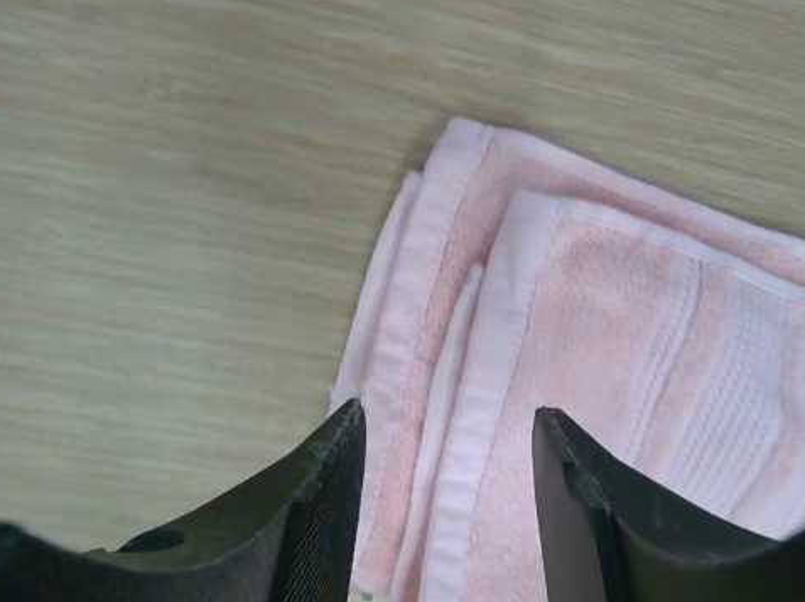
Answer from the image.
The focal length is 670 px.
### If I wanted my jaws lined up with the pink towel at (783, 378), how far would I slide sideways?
Roughly 120 millimeters to the right for the pink towel.

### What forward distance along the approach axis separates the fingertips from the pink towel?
The pink towel is 62 millimeters ahead.

